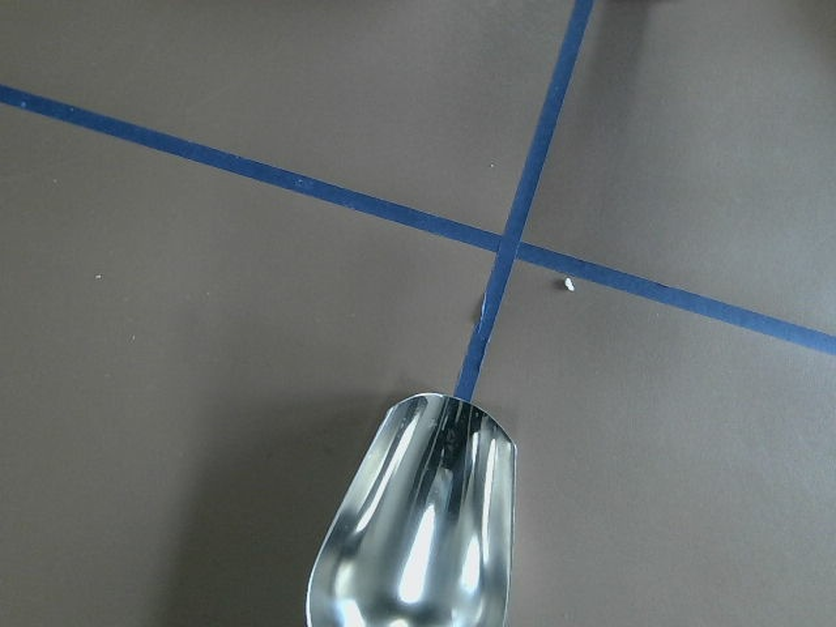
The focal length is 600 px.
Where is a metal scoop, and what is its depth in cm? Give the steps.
Pixel: (416, 547)
Edges: (339, 508), (513, 515)
Apparent span = √((513 − 339)² + (515 − 508)²) = 174 px
Physical span ≈ 9.2 cm
Distance = focal length × physical span ÷ apparent span = 600 × 9.2 ÷ 174 = 31.7 cm
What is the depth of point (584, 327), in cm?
33.6
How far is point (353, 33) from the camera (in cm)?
34.3
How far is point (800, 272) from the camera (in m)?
0.337
